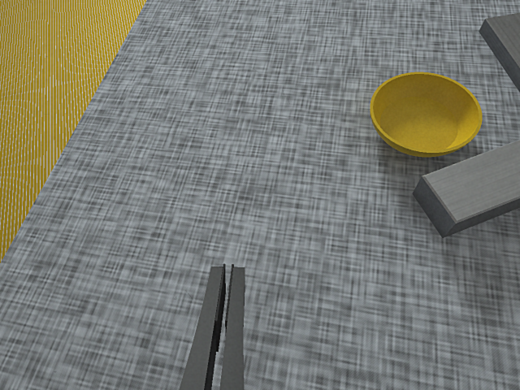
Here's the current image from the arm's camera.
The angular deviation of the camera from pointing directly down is 30 deg.
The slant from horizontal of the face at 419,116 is 0 deg.
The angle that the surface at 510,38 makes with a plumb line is 90 deg.
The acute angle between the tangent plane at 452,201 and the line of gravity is 90 deg.
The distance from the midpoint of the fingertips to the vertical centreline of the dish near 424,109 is 14 cm.
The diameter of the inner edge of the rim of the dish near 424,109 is 5 cm.
